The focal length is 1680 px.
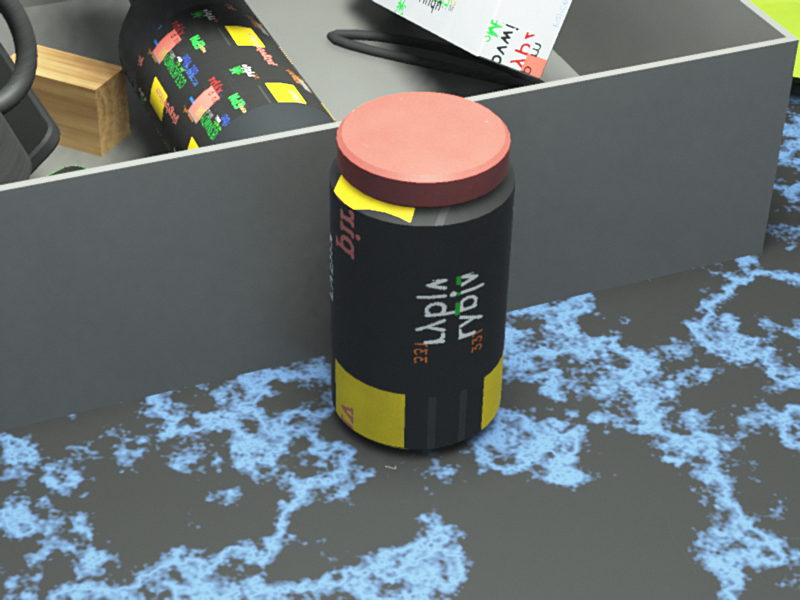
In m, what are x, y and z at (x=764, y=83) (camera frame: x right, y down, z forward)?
(0.171, -0.102, 0.787)

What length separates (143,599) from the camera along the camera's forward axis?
2.134ft

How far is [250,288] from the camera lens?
2.423ft

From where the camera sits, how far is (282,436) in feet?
2.39

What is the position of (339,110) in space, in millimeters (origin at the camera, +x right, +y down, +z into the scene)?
(-34, -108, 955)

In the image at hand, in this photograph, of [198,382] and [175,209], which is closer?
[175,209]

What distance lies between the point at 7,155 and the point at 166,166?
92 millimetres

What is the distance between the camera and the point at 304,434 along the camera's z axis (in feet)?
2.40

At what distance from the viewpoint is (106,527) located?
0.68m

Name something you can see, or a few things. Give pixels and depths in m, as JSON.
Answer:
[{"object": "block", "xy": [83, 99], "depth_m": 0.892}]

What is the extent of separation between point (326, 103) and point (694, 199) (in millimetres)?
246

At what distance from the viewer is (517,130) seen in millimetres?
746

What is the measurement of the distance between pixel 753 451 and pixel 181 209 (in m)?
0.27

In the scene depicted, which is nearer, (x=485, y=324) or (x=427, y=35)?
(x=485, y=324)

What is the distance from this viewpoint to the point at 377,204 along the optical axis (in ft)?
2.15

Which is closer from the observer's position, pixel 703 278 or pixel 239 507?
pixel 239 507

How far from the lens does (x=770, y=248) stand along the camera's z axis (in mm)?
854

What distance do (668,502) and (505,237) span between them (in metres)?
0.13
